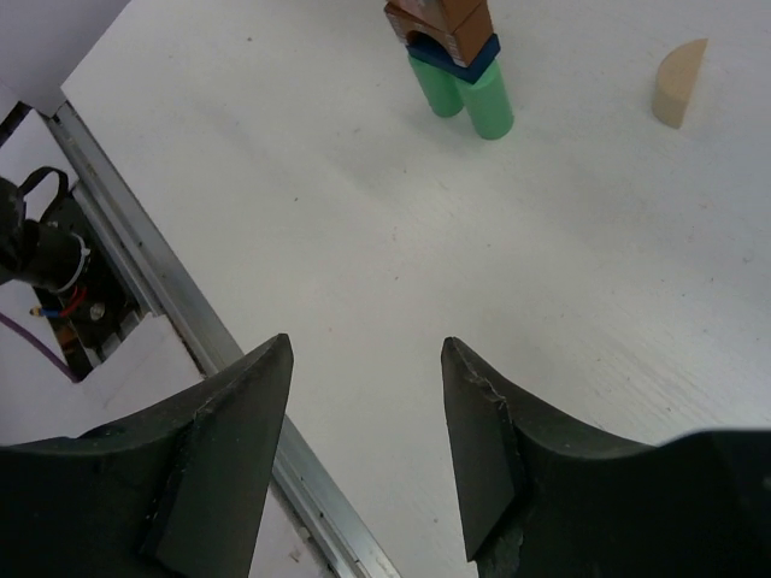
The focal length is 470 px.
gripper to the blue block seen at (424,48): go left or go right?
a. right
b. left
a. right

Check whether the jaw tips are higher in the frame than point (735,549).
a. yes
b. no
a. yes

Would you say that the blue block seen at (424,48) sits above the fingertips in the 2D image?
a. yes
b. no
a. yes

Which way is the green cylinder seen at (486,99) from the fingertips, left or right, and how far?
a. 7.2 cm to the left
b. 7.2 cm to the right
b. 7.2 cm to the right

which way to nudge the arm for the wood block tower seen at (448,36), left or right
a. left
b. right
b. right

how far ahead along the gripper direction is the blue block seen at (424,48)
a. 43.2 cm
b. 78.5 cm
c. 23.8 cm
c. 23.8 cm

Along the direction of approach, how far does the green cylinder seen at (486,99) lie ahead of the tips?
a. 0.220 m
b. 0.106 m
a. 0.220 m

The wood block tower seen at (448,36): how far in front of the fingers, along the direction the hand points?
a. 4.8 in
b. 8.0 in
b. 8.0 in

